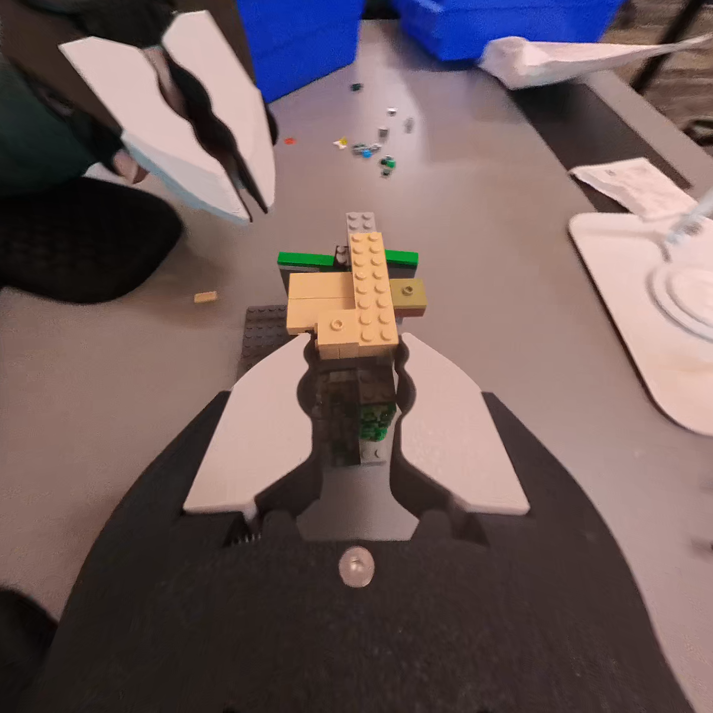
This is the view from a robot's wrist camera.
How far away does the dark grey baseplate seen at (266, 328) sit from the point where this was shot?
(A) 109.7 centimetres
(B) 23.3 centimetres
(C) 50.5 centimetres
(B)
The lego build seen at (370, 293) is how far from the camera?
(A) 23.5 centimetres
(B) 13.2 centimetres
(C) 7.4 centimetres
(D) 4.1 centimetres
(B)
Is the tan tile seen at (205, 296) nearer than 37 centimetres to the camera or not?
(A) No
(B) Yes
(B)
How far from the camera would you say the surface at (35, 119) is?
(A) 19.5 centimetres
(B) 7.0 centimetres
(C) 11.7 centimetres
(A)
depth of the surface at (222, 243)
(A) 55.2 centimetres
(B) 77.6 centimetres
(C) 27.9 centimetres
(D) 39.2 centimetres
(C)
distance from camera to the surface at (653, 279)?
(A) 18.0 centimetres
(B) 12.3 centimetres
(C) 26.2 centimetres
(C)
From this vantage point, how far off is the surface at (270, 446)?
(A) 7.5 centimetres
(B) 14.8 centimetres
(A)
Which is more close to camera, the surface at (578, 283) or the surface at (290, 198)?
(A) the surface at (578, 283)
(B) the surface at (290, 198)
(A)
